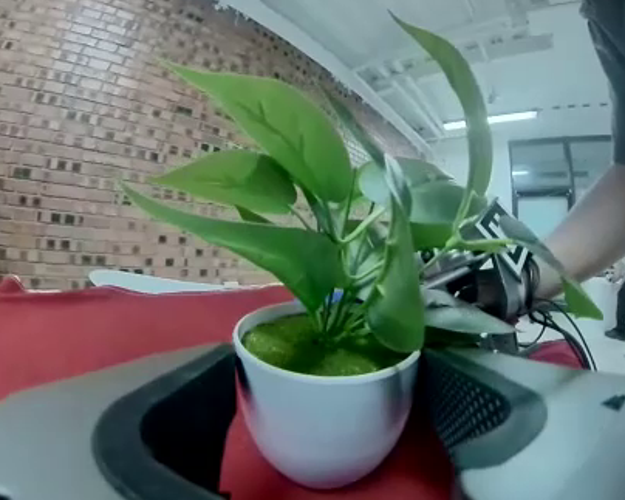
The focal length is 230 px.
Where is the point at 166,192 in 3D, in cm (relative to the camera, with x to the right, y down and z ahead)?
(-84.5, -31.5, 122.2)

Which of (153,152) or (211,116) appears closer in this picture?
(153,152)

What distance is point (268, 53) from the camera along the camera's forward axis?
1.534m

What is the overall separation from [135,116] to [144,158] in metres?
0.248

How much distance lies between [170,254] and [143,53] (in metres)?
1.225

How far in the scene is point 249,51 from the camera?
1425 millimetres

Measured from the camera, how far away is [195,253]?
1.379 meters

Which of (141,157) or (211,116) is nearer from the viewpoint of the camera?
(141,157)

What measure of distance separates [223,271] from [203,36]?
5.349ft

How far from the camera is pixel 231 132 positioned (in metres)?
1.444

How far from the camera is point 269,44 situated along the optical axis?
1.524 metres

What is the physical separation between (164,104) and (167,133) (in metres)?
0.185

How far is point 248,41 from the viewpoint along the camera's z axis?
1.400 meters

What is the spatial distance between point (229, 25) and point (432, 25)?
1.940m

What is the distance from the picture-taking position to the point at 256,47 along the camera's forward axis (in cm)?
145.1

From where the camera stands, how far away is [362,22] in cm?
170.3

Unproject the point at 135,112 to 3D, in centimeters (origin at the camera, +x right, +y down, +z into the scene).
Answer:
(-100.9, -74.1, 102.7)

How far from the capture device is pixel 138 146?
107.5cm

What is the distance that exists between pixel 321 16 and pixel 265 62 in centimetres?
94.7

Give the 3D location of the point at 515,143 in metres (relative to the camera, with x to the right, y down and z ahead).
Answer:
(3.617, -1.871, 3.041)
